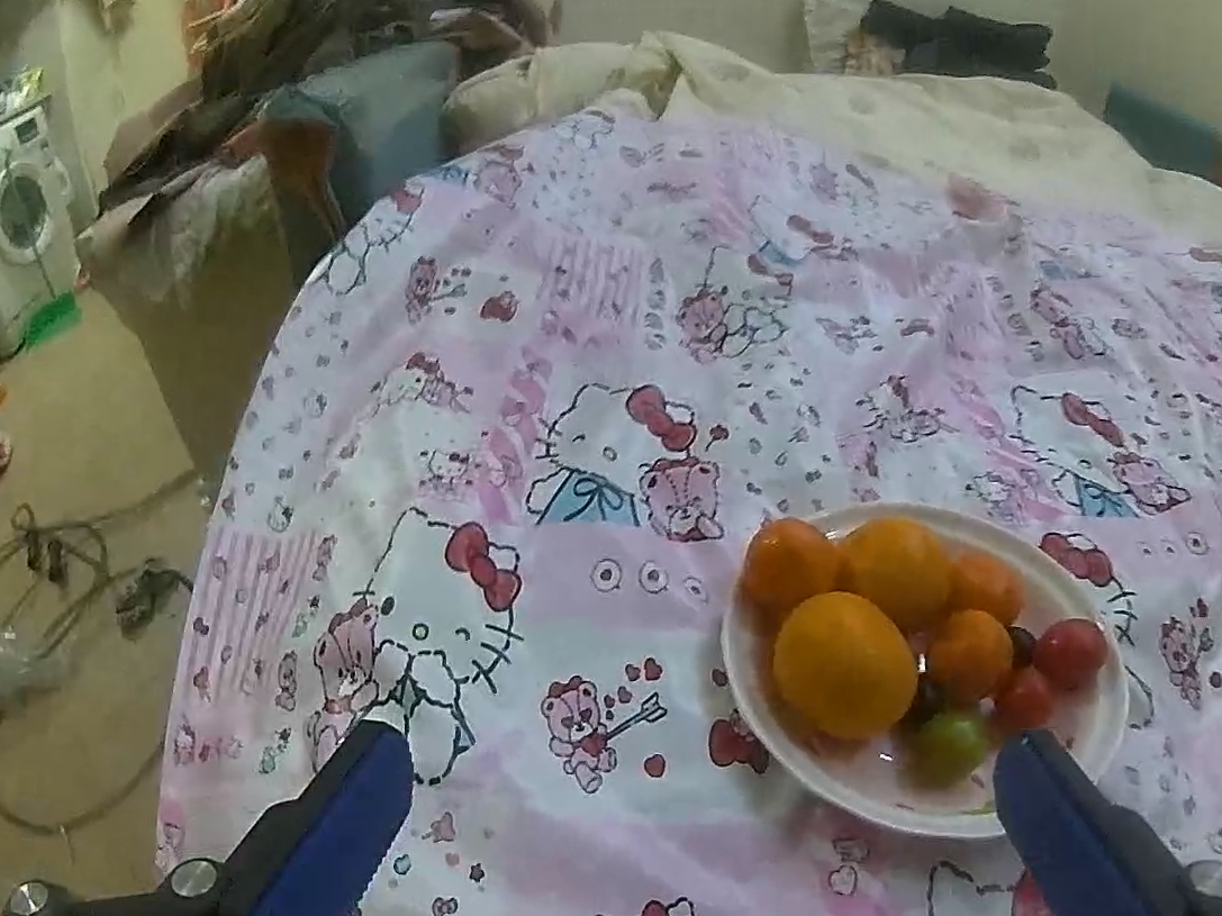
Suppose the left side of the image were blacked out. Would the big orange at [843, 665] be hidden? no
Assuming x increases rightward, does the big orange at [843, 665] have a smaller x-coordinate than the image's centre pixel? no
